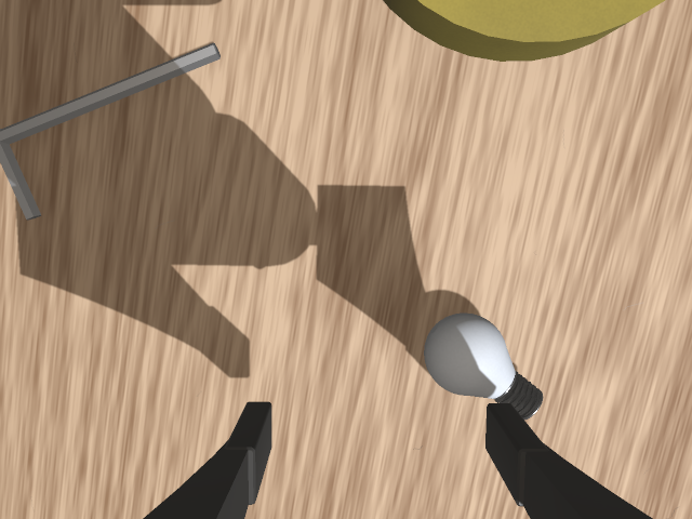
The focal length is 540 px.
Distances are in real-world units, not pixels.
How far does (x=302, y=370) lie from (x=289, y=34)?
109mm

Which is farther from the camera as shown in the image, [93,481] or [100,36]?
[93,481]

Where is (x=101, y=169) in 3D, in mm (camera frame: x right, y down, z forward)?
(-80, -29, 176)

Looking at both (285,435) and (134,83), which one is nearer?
(134,83)

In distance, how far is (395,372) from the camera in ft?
0.604

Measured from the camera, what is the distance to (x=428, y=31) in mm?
162

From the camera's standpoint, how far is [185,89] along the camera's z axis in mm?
172

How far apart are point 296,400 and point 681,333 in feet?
0.429

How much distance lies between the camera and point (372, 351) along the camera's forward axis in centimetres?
18.3

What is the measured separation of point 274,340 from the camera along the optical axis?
0.183m

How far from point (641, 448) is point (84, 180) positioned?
0.208 metres

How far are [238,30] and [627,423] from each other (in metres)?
0.182

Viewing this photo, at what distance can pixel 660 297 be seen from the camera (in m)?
0.178

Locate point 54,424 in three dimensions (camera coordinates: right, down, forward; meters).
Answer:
(-0.102, 0.058, 0.189)

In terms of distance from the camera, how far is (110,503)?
19.3cm

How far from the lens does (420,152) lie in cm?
17.3

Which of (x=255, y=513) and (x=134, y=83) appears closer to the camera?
(x=134, y=83)

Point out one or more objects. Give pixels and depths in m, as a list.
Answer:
- hex key (85, 107): 0.169 m
- bulb (477, 363): 0.157 m
